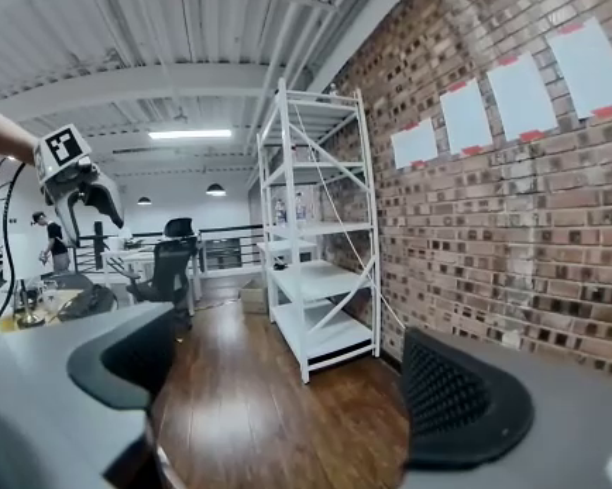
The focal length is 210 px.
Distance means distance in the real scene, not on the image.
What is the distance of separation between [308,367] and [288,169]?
127.1cm

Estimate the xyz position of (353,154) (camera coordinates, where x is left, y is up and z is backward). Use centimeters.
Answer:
(-38.8, 70.7, -158.7)

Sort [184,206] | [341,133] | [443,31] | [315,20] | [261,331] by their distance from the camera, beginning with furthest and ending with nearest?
[184,206]
[261,331]
[341,133]
[315,20]
[443,31]

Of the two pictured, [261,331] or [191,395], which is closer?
[191,395]

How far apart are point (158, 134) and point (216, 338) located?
8.867 feet

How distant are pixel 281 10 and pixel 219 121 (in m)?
2.535

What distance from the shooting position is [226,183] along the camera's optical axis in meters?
5.152

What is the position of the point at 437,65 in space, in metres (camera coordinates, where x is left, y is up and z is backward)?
(-0.677, 0.833, -0.739)

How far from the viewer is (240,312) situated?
2.522m

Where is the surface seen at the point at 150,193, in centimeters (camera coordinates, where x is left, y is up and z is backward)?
(396.8, 117.9, -451.2)

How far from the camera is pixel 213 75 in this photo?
1.787 meters

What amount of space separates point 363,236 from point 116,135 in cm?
465.1

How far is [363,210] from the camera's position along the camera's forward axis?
159.8 cm

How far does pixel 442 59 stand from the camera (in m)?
0.707

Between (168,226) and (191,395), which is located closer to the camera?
(191,395)

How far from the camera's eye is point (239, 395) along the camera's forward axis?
1242mm

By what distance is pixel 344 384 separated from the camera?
52.83 inches

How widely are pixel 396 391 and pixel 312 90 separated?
110.10 inches

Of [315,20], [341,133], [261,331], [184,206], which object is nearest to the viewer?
[315,20]

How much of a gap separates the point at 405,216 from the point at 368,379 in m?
1.092

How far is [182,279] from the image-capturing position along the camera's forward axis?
2029mm

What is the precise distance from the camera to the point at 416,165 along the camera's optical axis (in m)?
1.052

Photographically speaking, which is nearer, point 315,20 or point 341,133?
point 315,20
